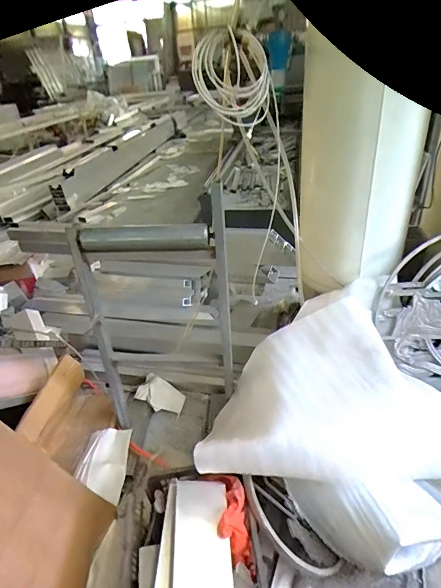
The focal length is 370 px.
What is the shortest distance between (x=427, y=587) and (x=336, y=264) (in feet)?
4.090

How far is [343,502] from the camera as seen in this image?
1.098 meters

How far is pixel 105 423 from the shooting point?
164.4 cm

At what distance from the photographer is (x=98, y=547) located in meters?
1.287

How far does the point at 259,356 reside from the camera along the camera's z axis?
1.388 meters

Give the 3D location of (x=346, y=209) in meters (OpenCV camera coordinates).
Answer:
(0.574, -0.384, 1.702)

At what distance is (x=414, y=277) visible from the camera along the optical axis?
1.595 meters

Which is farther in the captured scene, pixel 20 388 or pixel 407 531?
pixel 20 388

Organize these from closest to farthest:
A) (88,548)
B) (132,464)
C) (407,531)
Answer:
1. (407,531)
2. (88,548)
3. (132,464)

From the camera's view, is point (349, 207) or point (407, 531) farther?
point (349, 207)

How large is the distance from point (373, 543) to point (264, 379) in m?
0.547

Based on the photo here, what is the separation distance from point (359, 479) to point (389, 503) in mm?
97

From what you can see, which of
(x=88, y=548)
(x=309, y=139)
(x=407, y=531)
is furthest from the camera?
(x=309, y=139)

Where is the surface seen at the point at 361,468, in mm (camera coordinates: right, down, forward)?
(419, 520, 1113)

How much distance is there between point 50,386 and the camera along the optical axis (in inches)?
62.14

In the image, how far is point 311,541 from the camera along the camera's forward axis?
1.177 metres

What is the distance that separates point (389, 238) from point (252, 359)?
2.866ft

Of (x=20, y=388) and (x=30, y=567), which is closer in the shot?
(x=30, y=567)

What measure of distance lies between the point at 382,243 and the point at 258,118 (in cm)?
78.7

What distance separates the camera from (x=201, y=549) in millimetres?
1099

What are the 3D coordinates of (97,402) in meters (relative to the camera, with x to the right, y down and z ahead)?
(-0.596, 0.527, 1.809)

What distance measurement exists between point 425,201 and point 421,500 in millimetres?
1459

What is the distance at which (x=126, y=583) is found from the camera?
3.415 ft
